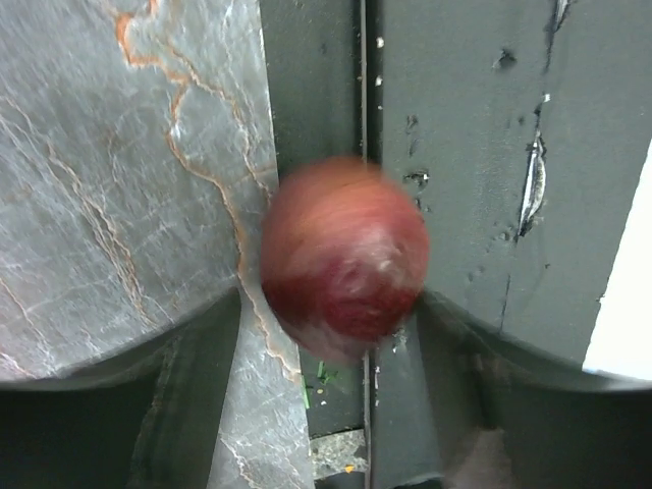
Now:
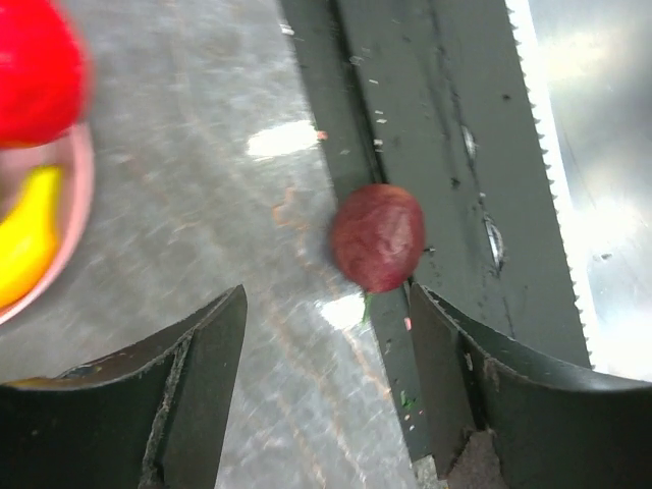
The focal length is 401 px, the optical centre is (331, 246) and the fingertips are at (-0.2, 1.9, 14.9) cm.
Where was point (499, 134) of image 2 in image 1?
out of view
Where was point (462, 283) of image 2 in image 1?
[455, 243]
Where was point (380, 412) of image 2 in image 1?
[281, 395]
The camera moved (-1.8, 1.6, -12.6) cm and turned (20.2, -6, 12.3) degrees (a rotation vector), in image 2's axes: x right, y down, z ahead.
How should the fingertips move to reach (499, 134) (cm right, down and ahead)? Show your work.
In image 1: out of view, so can't triangulate
Depth by eye ≈ 27.3 cm
Right of the camera = (x - centre x) * depth / focal length = (499 - 331) * 27.3 / 401 = 11.4 cm
Down from the camera = (y - centre y) * depth / focal length = (134 - 246) * 27.3 / 401 = -7.6 cm
Offset = (right, down, depth) - fingertips = (11.4, -7.6, 27.3) - (-0.2, 1.9, 14.9) = (11.6, -9.5, 12.4) cm
If I closed now, would that point be between the fingertips? no
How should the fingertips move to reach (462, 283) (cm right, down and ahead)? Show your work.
In image 1: (455, 243)
Lens distortion: small
Without the rotation = (455, 243) rotated by (-20.2, 6, -12.3) degrees = (523, 357)
Shift in y = 357 - 283 = 74 px
Pixels from centre = 357 - 246 = 111 px
Depth = (focal length * move down - pixels from centre * move ahead) / shift = (401 * 1.6 - 111 * (-12.6)) / 74 = (641.6 - (-1398.6)) / 74 = 2040.2 / 74 = 27.6 cm
Right of the camera = (x - centre x) * depth / focal length = (462 - 331) * 27.6 / 401 = 9.0 cm
Down from the camera = (y - centre y) * depth / focal length = (283 - 246) * 27.6 / 401 = 2.5 cm
Offset = (right, down, depth) - fingertips = (9.0, 2.5, 27.6) - (-0.2, 1.9, 14.9) = (9.2, 0.6, 12.7) cm
If I closed now, would that point be between the fingertips? no
